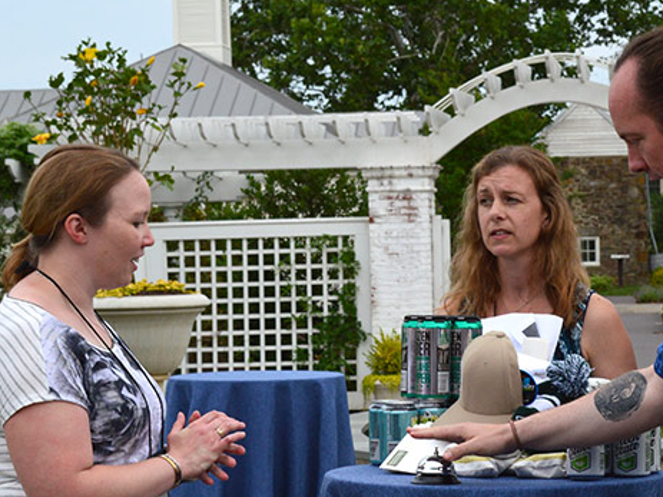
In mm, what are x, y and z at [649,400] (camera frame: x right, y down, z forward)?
(586, 280, 2231)

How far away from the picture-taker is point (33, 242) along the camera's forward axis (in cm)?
249

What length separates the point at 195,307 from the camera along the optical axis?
737 centimetres

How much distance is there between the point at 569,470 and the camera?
250 cm

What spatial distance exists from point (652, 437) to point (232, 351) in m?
9.79

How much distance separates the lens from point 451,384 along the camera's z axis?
9.11 feet

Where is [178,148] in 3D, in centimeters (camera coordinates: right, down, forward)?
(-151, -99, 1241)

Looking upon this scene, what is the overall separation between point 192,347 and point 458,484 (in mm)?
10137

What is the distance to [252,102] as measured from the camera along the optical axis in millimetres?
21589

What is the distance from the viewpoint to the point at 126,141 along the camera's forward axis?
32.8ft

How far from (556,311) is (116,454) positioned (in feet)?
5.41

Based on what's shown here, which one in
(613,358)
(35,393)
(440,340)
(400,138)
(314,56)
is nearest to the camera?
(35,393)

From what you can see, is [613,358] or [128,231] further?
[613,358]

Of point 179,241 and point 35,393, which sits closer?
point 35,393

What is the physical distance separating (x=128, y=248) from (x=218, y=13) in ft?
77.7

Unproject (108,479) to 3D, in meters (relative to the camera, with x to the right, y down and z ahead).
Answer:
(-0.40, 0.41, 2.22)

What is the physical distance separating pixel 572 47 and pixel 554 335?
25401 mm

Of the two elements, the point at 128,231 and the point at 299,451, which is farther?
the point at 299,451

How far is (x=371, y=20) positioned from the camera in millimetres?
26132

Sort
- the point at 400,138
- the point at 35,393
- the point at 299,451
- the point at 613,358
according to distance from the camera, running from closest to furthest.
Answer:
the point at 35,393, the point at 613,358, the point at 299,451, the point at 400,138

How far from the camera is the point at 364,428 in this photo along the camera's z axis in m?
9.41

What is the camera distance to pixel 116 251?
2445mm

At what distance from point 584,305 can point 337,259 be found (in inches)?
343
